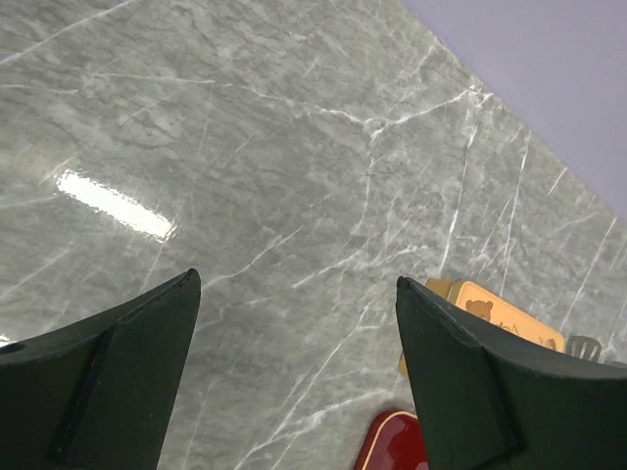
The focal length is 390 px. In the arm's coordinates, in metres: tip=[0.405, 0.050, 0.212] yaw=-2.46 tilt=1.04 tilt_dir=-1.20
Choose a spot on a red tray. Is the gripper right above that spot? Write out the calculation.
Red tray: at (393, 446)
Going straight down, the gripper lands at: (200, 274)
Offset right in the picture: about 0.205 m
Offset up in the picture: about -0.183 m
Picture right, in the arm's axes = (cos(yaw), sin(yaw)) = (cos(-2.46), sin(-2.46)) = (-0.777, -0.630)
Picture up, in the arm's axes = (-sin(yaw), cos(yaw)) = (0.630, -0.777)
Move = offset right * picture right + offset up * picture up = 0.205 * (-0.777, -0.630) + (-0.183) * (0.630, -0.777) = (-0.275, 0.013) m
Target = tip + move = (0.405, 0.050) + (-0.275, 0.013) = (0.130, 0.063) m
Length of the move = sqrt((-0.275)^2 + 0.013^2) = 0.275 m
Lined up (within 0.02 m)? 0.275 >= 0.02, so no
